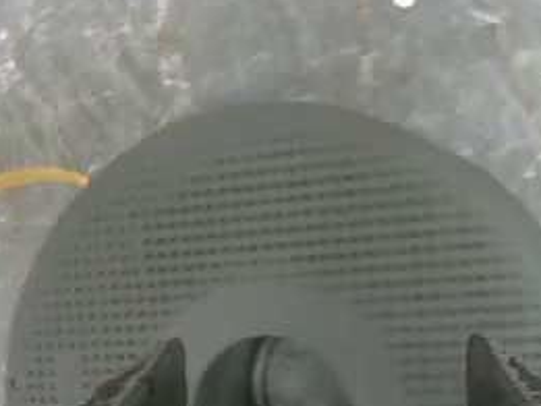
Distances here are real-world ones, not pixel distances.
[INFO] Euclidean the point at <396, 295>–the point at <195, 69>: 15 centimeters.
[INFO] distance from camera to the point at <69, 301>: 28 centimeters.
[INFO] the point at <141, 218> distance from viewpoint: 27 centimeters.
